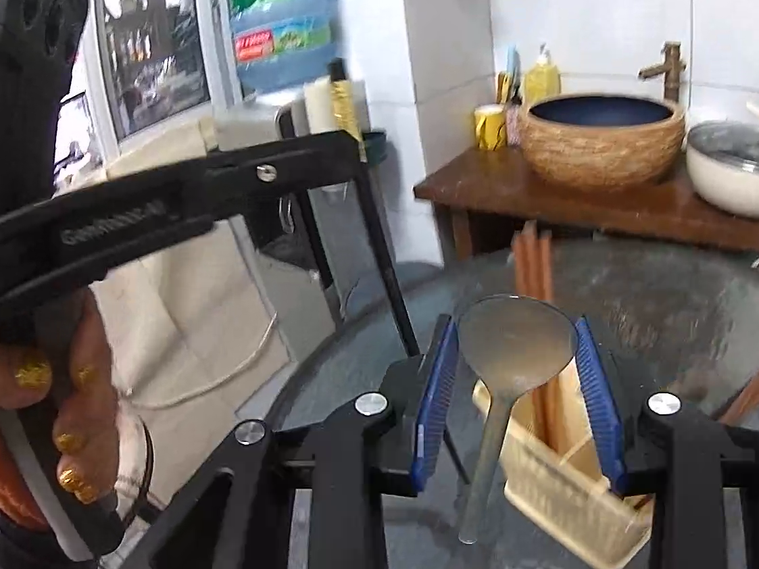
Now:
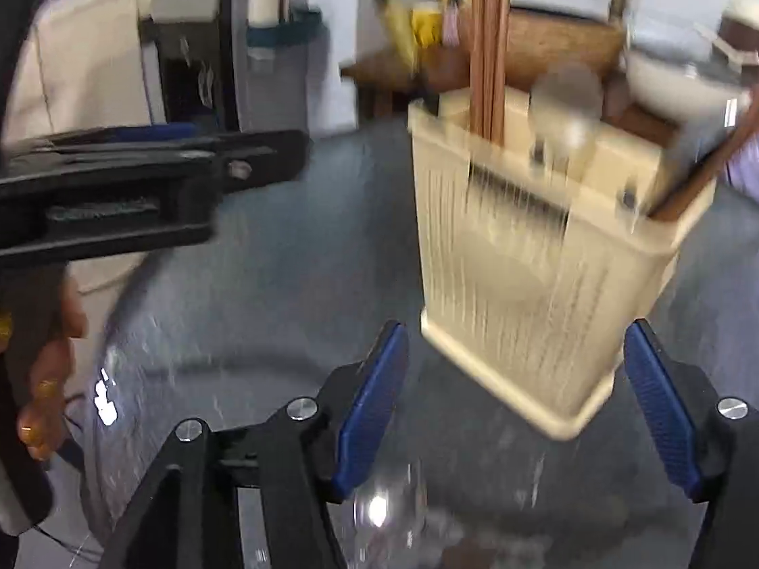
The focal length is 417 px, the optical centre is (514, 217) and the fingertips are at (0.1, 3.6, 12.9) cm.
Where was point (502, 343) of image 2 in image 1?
[565, 511]
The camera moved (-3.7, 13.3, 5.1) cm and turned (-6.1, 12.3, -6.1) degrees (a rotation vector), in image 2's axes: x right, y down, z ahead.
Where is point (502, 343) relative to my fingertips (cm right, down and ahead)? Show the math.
Same point in image 1: (565, 511)
Lens distortion: too large to triangulate
Estimated depth ≈ 22.4 cm
Right of the camera ≈ -0.7 cm
Down from the camera ≈ 7.0 cm
Offset = (right, down, depth) - fingertips = (-0.7, 7.0, 22.4) - (0.1, 3.6, 12.9) = (-0.8, 3.4, 9.5) cm
Between the fingers? no
